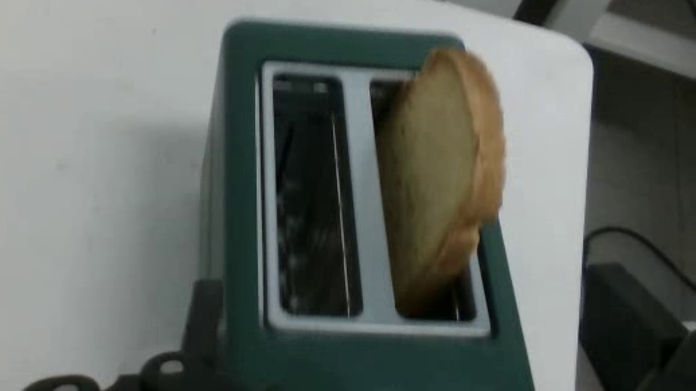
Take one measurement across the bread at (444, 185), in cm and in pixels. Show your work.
Actual size ≈ 10.6 cm
Edge pixels: (432, 51), (454, 280)
Apparent size = √((454 - 432)² + (280 - 51)²) = 230 px
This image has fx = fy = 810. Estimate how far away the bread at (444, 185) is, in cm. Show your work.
Depth = focal length × actual size / apparent size = 810 × 10.6 / 230 = 37.3 cm
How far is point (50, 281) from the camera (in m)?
0.496
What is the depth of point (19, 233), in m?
0.510
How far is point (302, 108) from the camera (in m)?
0.422
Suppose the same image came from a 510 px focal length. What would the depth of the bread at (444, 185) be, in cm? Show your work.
Depth = focal length × actual size / apparent size = 510 × 10.6 / 230 = 23.5 cm
